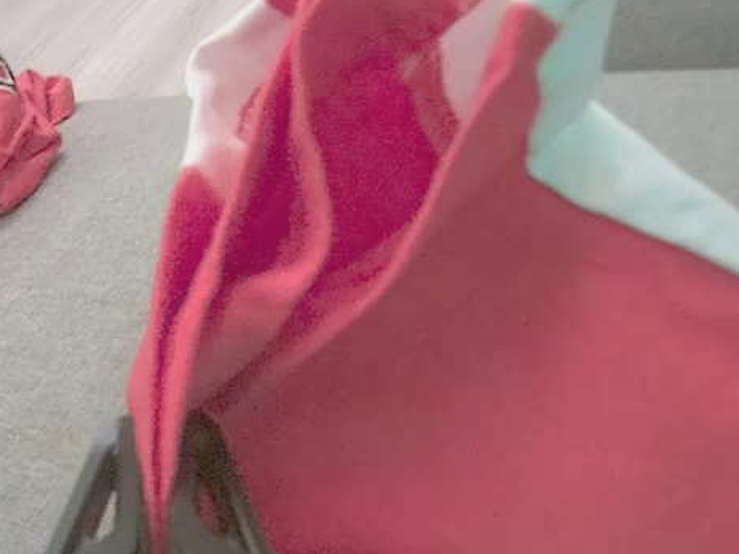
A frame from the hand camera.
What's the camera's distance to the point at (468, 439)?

153 millimeters

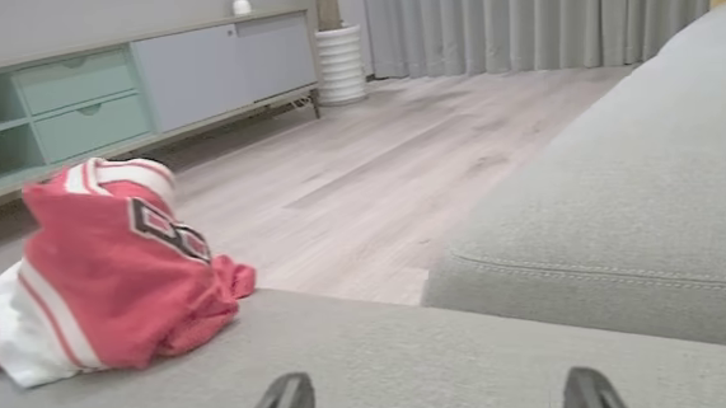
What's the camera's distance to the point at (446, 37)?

4061 millimeters

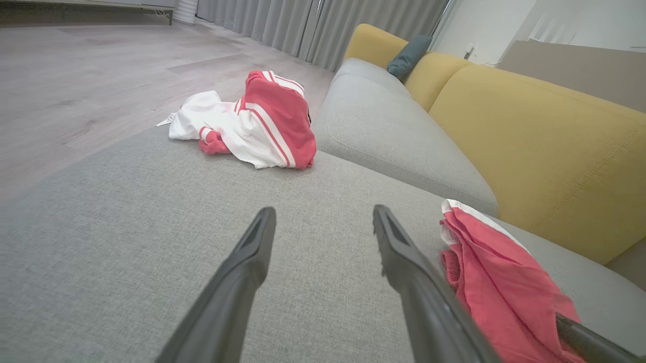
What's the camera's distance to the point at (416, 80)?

1971 millimeters

